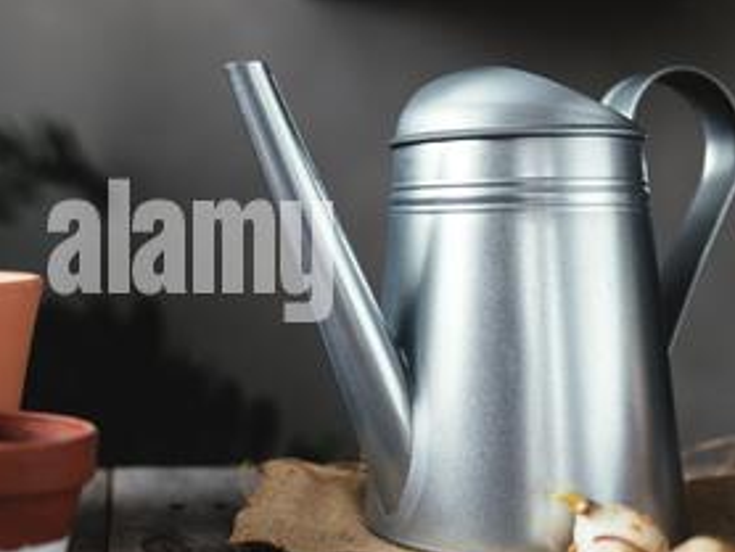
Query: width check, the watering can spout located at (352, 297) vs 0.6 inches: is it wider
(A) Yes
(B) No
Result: A
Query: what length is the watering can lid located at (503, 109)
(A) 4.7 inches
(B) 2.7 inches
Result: A
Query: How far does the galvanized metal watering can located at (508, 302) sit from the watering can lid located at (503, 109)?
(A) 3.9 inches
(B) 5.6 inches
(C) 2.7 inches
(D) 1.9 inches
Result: A
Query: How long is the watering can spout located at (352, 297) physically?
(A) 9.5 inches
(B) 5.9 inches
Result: A
